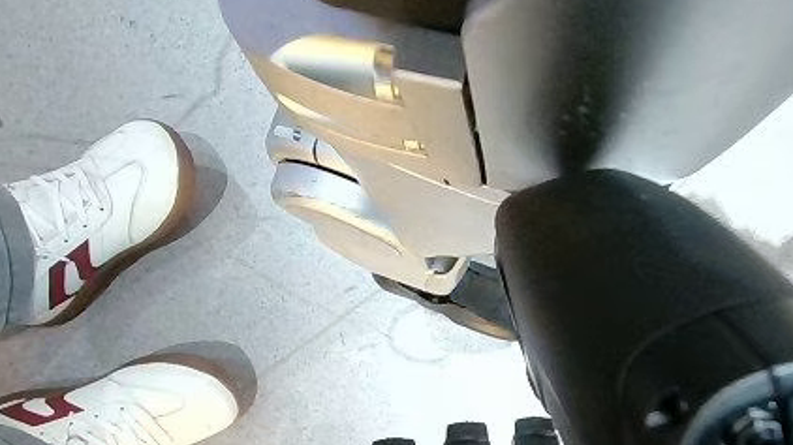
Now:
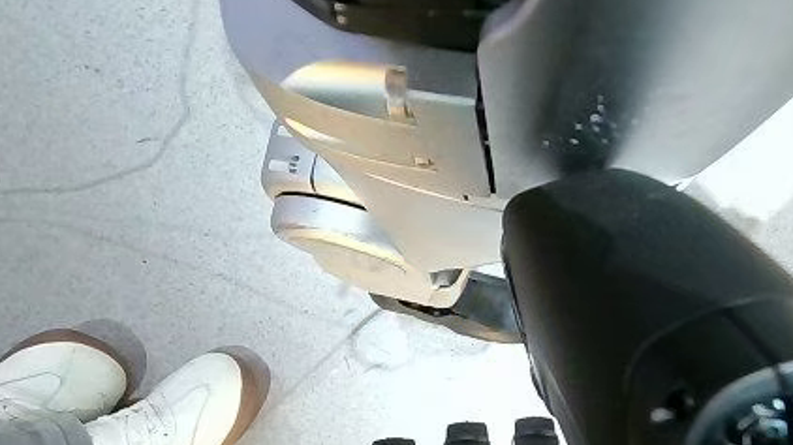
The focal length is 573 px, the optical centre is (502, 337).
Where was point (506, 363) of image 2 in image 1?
[503, 359]
